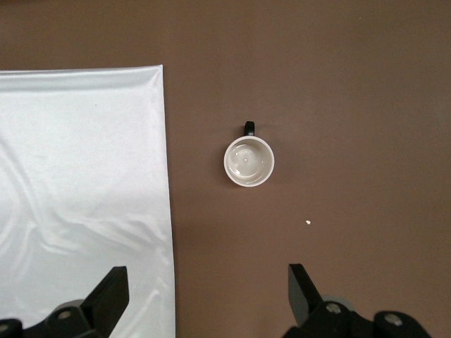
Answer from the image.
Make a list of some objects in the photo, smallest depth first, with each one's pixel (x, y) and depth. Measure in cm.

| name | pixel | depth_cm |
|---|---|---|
| white satin cloth | [84, 193] | 59.1 |
| white mug | [249, 160] | 59.1 |

